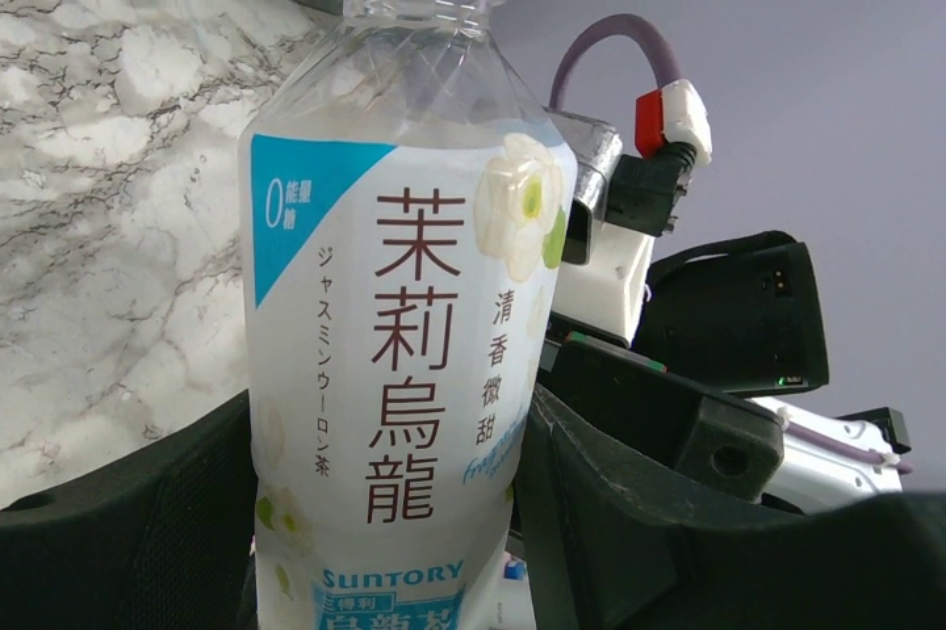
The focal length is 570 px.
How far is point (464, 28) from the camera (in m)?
0.098
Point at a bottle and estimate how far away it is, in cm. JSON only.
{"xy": [407, 163], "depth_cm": 8.3}
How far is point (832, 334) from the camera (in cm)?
65.5
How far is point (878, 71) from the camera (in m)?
0.560
